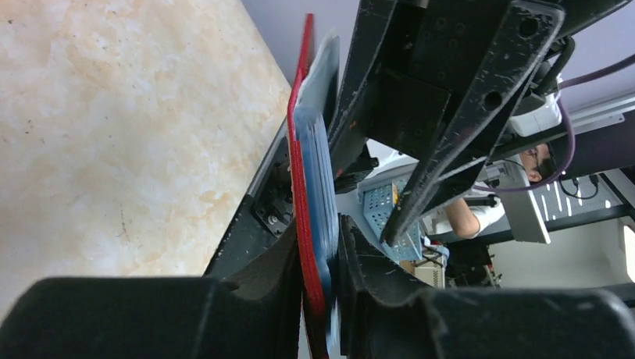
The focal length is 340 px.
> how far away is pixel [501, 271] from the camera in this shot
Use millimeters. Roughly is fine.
4719
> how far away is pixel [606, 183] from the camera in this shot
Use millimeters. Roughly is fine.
3993
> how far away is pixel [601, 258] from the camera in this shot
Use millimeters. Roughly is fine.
3862
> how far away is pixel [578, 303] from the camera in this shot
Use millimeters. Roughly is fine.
33
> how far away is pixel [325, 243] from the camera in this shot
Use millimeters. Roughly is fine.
110
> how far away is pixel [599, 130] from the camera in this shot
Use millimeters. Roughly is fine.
788
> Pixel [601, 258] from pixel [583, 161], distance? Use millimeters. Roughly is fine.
4198
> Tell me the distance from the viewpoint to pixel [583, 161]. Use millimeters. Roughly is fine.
799
